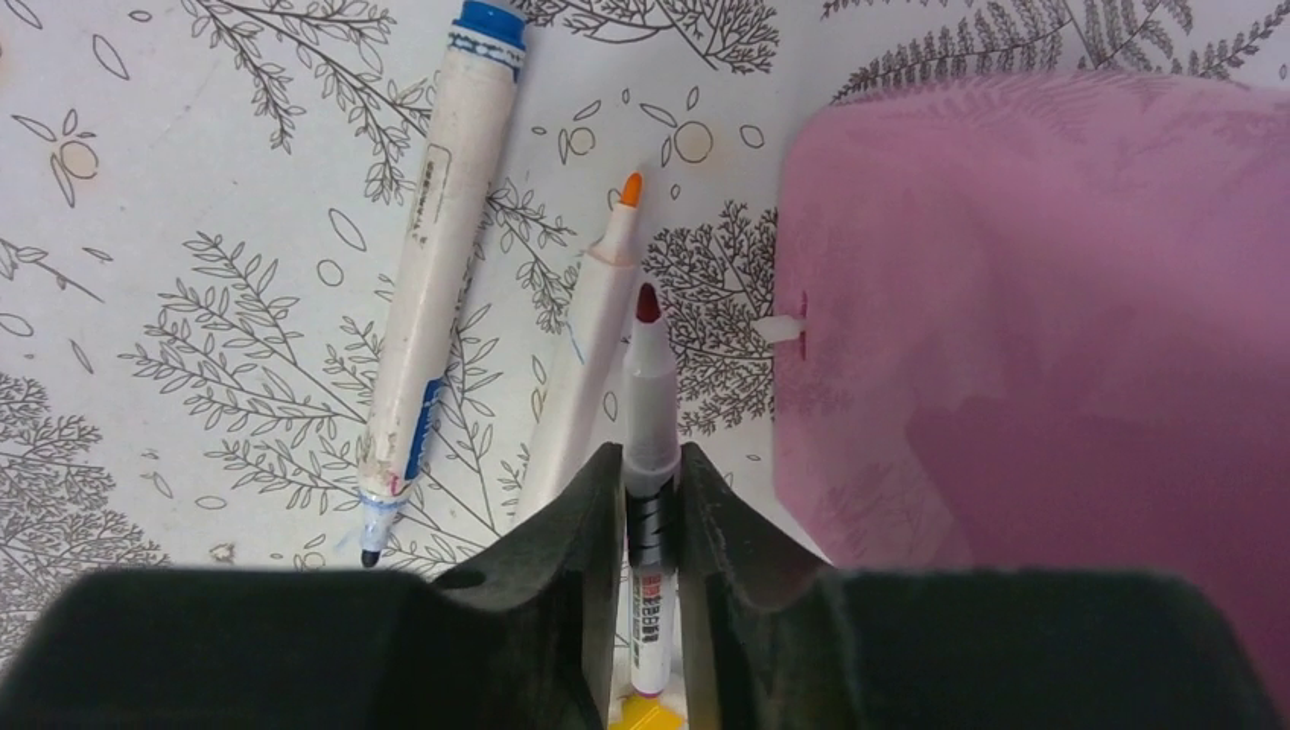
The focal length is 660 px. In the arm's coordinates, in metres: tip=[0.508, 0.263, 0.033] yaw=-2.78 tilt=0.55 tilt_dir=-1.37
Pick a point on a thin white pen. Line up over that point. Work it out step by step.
Thin white pen: at (651, 380)
Going straight down, the gripper lands at: (639, 409)
Error right in the image: about 0.000 m
Error up in the image: about 0.025 m
Image right, in the arm's axes = (cos(yaw), sin(yaw)) = (cos(-2.78), sin(-2.78)) = (-0.935, -0.354)
Image up, in the arm's axes = (-sin(yaw), cos(yaw)) = (0.354, -0.935)
Move = error right * image right + error up * image up = 0.000 * (-0.935, -0.354) + 0.025 * (0.354, -0.935) = (0.009, -0.023) m
Target = tip + move = (0.508, 0.263) + (0.009, -0.023) = (0.517, 0.240) m
Distance to move = sqrt(0.009^2 + (-0.023)^2) = 0.025 m
Lined up before moving (within 0.02 m)? 0.025 >= 0.02, so no
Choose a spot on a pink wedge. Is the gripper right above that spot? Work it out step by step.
Pink wedge: at (1050, 304)
Going straight down, the gripper lands at: (639, 409)
Error right in the image: about 0.047 m
Error up in the image: about 0.046 m
Image right, in the arm's axes = (cos(yaw), sin(yaw)) = (cos(-2.78), sin(-2.78)) = (-0.935, -0.354)
Image up, in the arm's axes = (-sin(yaw), cos(yaw)) = (0.354, -0.935)
Move = error right * image right + error up * image up = 0.047 * (-0.935, -0.354) + 0.046 * (0.354, -0.935) = (-0.028, -0.060) m
Target = tip + move = (0.508, 0.263) + (-0.028, -0.060) = (0.480, 0.203) m
Distance to move = sqrt((-0.028)^2 + (-0.060)^2) = 0.066 m
Lined up (within 0.02 m)? 0.066 >= 0.02, so no
